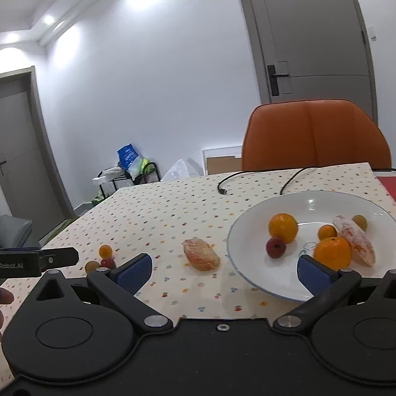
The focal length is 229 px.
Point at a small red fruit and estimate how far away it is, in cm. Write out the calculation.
Position in the image: (276, 247)
Endpoints: (269, 256), (281, 240)
Span in the image = √((281 − 269)² + (256 − 240)²) = 20 px
True span ≈ 2.4 cm
Distance from the camera = focal length × true span / span in the image = 229 × 2.4 / 20 = 27.5 cm
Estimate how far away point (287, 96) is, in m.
1.469
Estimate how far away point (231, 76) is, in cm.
151.4
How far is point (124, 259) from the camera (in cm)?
31.9
